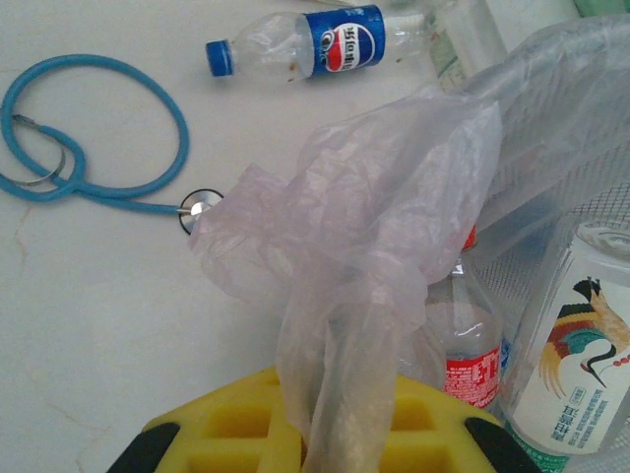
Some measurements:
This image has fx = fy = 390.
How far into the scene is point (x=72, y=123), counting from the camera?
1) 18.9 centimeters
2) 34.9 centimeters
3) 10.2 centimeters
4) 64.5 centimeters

2

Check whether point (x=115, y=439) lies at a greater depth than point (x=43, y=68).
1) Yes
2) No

2

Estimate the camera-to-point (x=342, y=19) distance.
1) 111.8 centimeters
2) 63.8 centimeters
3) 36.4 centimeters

3

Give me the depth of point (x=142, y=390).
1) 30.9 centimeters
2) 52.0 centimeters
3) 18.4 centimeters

1

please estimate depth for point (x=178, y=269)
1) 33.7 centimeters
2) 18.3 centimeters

1

